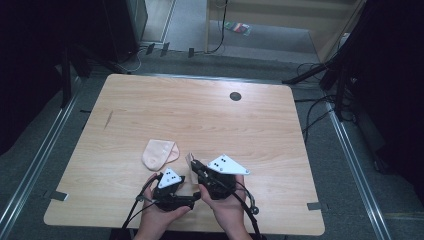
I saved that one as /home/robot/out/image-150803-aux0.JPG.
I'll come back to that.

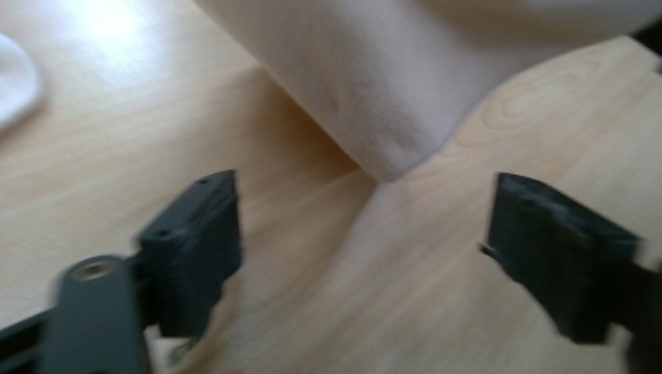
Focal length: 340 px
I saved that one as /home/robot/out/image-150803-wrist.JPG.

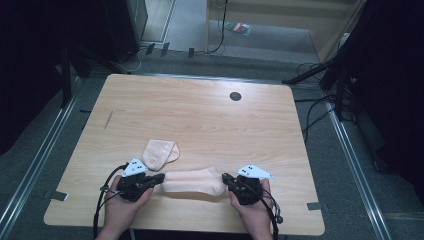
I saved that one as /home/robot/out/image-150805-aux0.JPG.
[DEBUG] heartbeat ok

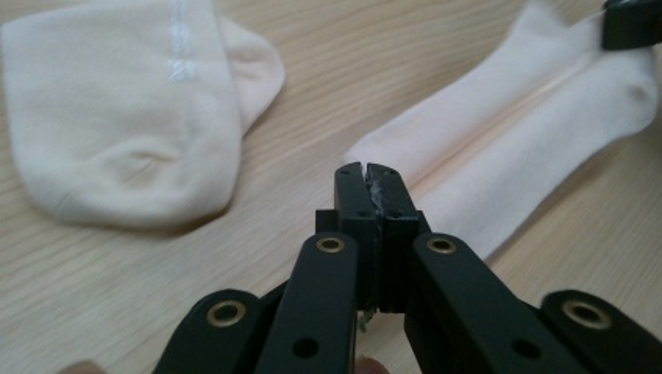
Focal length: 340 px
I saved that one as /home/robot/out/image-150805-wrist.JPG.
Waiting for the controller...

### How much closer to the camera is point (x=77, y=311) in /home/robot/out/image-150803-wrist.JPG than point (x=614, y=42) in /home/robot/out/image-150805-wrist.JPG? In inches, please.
4.7 in.

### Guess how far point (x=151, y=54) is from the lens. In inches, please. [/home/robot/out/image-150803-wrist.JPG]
5.9 in.

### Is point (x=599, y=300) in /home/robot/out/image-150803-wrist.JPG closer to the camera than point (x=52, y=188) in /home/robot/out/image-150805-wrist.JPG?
Yes.

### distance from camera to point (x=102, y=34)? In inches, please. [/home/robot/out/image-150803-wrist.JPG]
5.8 in.

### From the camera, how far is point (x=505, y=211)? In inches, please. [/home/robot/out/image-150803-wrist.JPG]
3.4 in.

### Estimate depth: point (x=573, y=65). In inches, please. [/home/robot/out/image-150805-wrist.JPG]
6.7 in.

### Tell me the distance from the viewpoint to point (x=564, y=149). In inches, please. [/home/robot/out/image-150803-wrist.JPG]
7.8 in.

